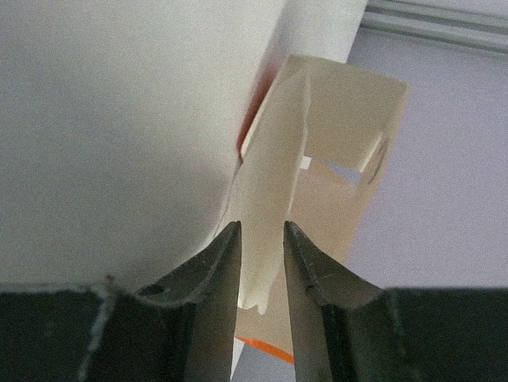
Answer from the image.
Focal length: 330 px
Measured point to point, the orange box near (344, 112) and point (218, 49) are 7.0 cm apart.
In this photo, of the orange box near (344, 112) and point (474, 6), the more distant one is point (474, 6).
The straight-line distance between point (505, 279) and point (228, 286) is 37.2 cm.
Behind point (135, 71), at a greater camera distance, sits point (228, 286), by 2.3 cm.
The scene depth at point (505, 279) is 33.8 cm.
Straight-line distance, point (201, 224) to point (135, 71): 7.2 cm.
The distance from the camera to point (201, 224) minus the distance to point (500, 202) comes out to -21.4 cm.
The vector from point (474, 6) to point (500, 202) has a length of 21.4 cm.
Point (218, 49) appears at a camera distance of 10.3 cm.
